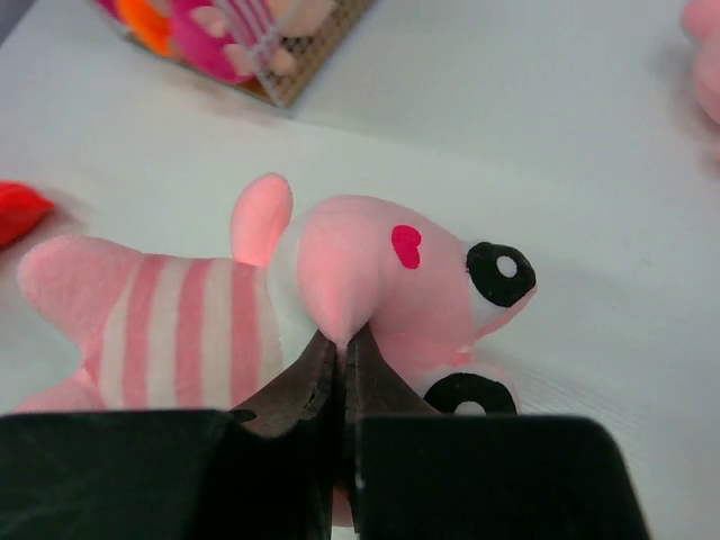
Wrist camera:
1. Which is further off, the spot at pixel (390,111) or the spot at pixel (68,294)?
The spot at pixel (390,111).
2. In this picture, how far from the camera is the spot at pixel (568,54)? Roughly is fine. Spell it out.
Fifteen inches.
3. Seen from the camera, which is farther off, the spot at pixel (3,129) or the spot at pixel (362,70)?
The spot at pixel (3,129).
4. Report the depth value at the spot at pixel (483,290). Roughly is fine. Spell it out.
Six inches.
